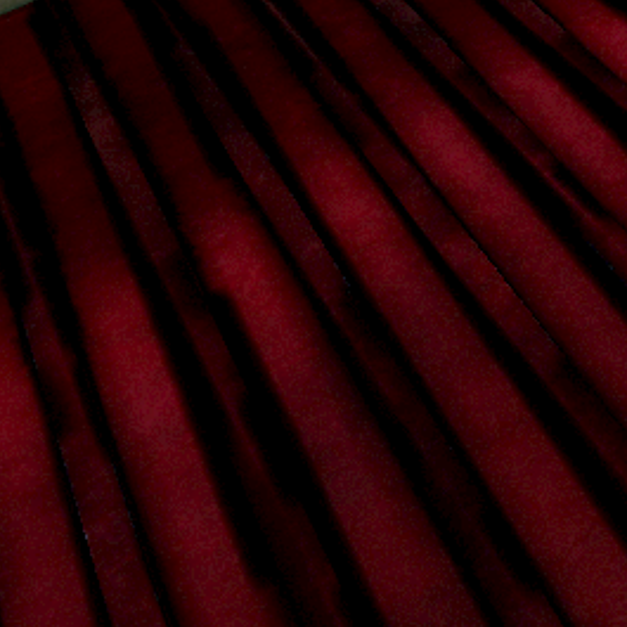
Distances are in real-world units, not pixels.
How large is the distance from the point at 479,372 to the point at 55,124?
108 centimetres

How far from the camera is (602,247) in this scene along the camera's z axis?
1316mm

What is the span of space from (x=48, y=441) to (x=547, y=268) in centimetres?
90

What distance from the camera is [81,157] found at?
5.38ft

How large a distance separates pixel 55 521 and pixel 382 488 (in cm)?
51

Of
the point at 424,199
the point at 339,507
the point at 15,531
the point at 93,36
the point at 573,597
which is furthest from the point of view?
the point at 93,36

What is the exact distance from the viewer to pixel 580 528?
1.17 meters

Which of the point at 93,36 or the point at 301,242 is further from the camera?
the point at 93,36

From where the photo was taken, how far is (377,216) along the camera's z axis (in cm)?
145

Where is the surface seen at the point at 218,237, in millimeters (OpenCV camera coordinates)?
(-180, -157, 1491)

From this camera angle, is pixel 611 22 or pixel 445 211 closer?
pixel 445 211

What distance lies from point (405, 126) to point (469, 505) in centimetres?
74

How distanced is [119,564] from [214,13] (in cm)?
120

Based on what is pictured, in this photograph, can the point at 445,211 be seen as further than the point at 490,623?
Yes

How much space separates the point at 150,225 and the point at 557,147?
819mm

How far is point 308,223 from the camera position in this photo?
4.75 feet

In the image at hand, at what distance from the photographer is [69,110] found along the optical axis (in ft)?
5.60

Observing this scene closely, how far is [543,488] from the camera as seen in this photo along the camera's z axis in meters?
1.20

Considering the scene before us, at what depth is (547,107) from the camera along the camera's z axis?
4.88 feet

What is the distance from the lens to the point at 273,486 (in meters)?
1.26

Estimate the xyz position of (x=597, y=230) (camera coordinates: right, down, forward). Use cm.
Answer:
(51, -15, 133)

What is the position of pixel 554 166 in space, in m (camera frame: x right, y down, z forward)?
(0.47, -0.28, 1.40)

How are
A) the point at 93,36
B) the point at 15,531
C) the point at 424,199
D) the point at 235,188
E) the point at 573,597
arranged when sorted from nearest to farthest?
1. the point at 573,597
2. the point at 15,531
3. the point at 424,199
4. the point at 235,188
5. the point at 93,36
